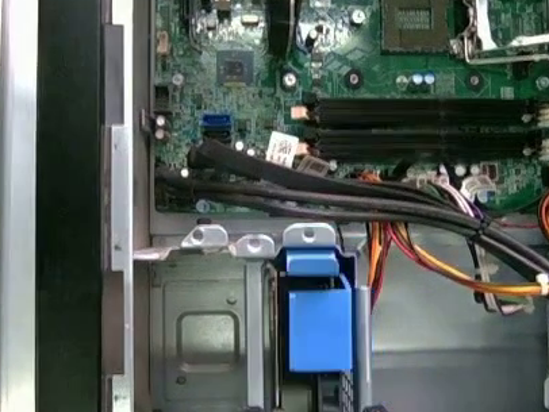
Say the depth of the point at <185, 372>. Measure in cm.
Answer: roughly 32.1 centimeters
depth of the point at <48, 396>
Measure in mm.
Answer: roughly 153 millimeters
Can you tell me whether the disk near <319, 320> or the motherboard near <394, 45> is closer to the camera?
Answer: the disk
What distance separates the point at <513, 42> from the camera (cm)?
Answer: roughly 31.4 centimeters
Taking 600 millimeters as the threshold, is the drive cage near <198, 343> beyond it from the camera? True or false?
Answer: false
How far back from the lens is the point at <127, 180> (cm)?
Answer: roughly 16.5 centimeters
